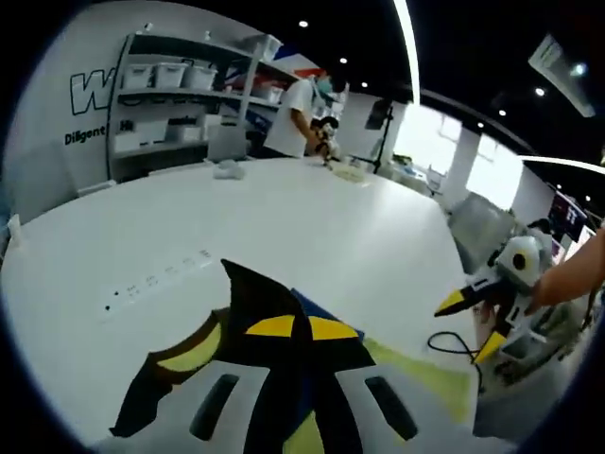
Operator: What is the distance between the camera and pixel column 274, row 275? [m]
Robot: 0.357 metres
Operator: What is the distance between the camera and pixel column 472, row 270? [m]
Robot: 0.677 metres
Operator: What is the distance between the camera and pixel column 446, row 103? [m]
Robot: 3.428 metres
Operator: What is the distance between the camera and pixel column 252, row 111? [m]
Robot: 2.806 metres
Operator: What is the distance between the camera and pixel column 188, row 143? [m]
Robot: 1.642 metres
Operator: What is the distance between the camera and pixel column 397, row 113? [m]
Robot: 4.457 metres
